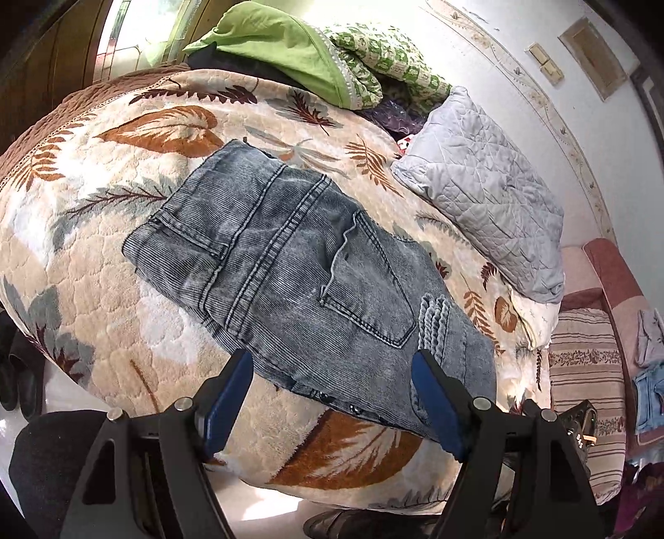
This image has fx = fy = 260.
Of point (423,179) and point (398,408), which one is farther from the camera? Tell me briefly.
As for point (398,408) and point (423,179), the farther away is point (423,179).
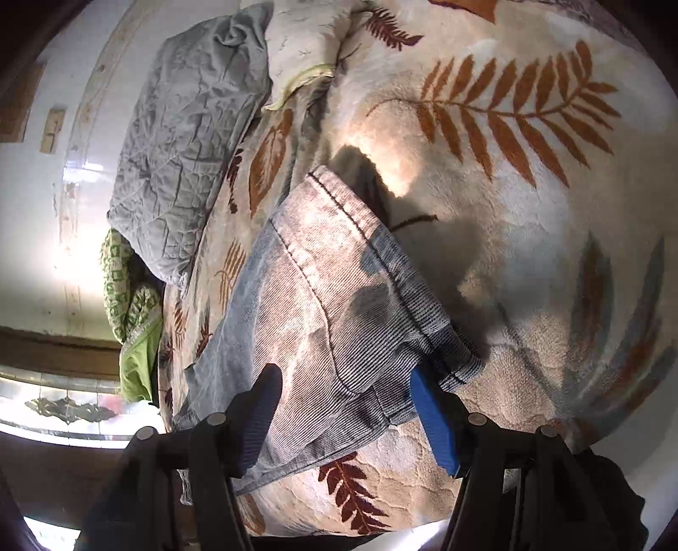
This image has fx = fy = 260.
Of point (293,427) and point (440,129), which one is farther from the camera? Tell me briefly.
As for point (440,129) and point (293,427), the farther away is point (293,427).
